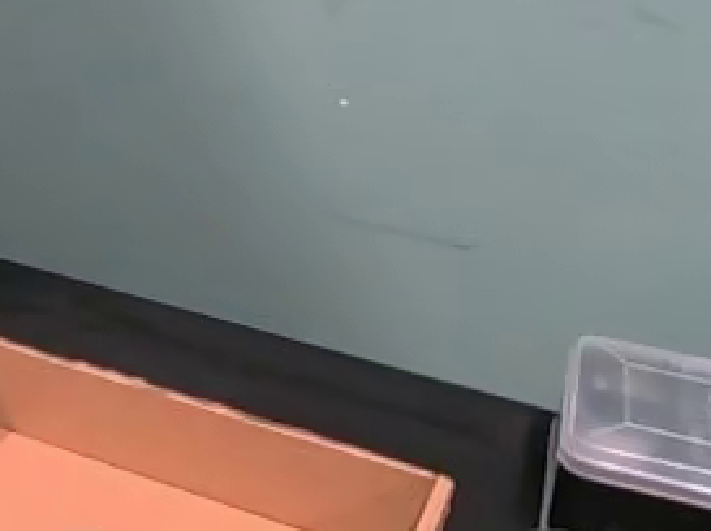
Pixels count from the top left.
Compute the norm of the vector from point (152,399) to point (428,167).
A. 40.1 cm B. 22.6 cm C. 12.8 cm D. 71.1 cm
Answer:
A
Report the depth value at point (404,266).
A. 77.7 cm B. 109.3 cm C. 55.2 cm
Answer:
A
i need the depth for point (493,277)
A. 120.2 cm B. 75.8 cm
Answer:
B
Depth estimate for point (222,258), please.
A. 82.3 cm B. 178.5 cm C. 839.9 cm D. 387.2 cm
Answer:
A
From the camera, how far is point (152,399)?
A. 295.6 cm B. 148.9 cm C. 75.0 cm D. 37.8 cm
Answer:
D
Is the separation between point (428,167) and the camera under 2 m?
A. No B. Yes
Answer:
B
